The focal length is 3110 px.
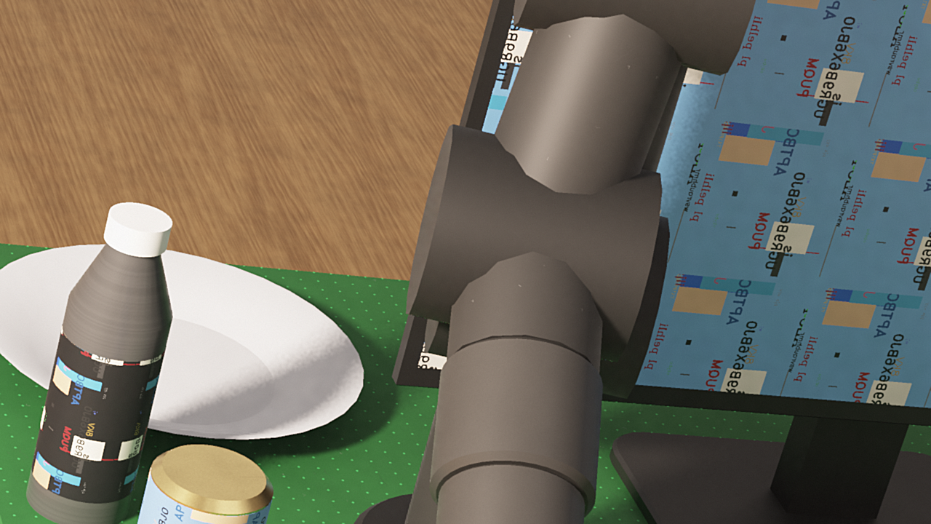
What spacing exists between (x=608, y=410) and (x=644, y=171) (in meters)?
0.401

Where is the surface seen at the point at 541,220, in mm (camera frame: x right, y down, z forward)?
(33, -18, 1348)

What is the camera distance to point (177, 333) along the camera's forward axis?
1.709m

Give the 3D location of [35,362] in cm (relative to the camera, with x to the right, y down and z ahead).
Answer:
(-22.4, 5.2, 162.3)

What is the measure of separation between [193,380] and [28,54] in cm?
225.0

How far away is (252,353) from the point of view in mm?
1710

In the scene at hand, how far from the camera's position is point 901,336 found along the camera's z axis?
1.636 meters

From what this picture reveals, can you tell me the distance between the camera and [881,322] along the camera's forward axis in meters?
1.628

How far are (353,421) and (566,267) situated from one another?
356mm

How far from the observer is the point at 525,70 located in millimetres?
1370

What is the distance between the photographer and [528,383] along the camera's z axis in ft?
4.290

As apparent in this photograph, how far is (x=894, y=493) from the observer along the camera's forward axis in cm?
173.6

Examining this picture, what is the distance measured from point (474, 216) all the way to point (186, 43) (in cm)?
270.9

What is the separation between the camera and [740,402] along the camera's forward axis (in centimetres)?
162.7

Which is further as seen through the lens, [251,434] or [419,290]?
[251,434]

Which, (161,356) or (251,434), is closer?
(161,356)

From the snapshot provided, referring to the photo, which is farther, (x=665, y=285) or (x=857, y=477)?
(x=857, y=477)
